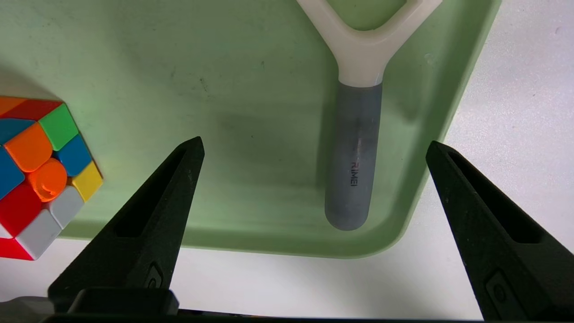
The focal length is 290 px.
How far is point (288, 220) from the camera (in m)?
0.190
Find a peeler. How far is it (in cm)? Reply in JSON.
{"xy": [363, 50], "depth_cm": 10.8}
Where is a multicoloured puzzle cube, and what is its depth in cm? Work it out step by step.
Pixel: (50, 177)
Edge pixels: (51, 100), (51, 243)
Apparent span = 243 − 100 = 143 px
Real span ≈ 7.0 cm
Distance = focal length × real span ÷ apparent span = 290 × 7.0 ÷ 143 = 14.2 cm
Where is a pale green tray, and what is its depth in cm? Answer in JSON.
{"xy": [170, 71], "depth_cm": 13.1}
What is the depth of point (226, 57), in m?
0.125
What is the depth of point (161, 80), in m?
0.135
